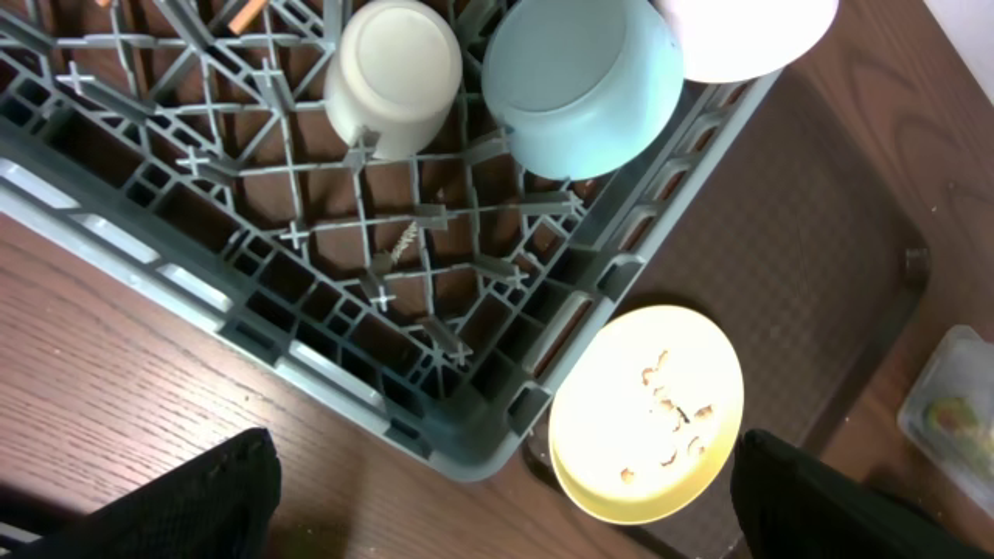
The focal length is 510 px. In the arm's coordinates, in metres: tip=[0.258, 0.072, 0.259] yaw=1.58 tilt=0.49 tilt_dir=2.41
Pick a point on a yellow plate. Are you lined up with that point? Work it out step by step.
Yellow plate: at (612, 437)
Where the gripper would land: (370, 293)
Error right in the image ~ 0.198 m
Error up in the image ~ -0.129 m
Image right, in the arm's axes = (cos(yaw), sin(yaw)) = (cos(1.58), sin(1.58)) = (-0.009, 1.000)
Image up, in the arm's axes = (-sin(yaw), cos(yaw)) = (-1.000, -0.009)
Move = error right * image right + error up * image up = 0.198 * (-0.009, 1.000) + (-0.129) * (-1.000, -0.009) = (0.127, 0.199) m
New position = tip + move = (0.258, 0.072) + (0.127, 0.199) = (0.385, 0.271) m
Distance to move = sqrt(0.127**2 + 0.199**2) = 0.236 m
Lined up (within 0.02 m)? 0.236 >= 0.02, so no
